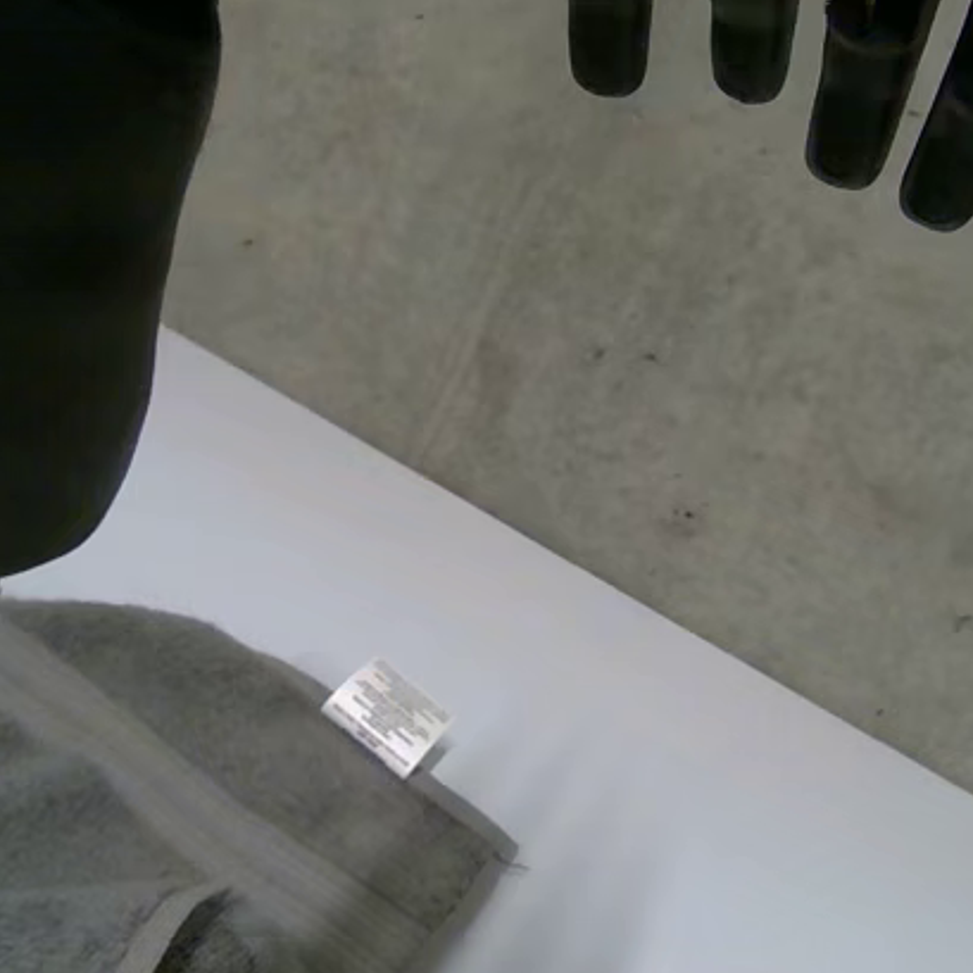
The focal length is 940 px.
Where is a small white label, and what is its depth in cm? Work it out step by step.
Position in the image: (377, 705)
Edge pixels: (348, 682), (429, 749)
Size in the image = sqrt((429 - 348)^2 + (749 - 682)^2) = 105 px
Real size ≈ 4.4 cm
Distance from the camera = focal length * real size / size in the image = 940 * 4.4 / 105 = 39.4 cm
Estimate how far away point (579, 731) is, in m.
0.531
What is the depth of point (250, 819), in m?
0.336
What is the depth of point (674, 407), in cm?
68.5
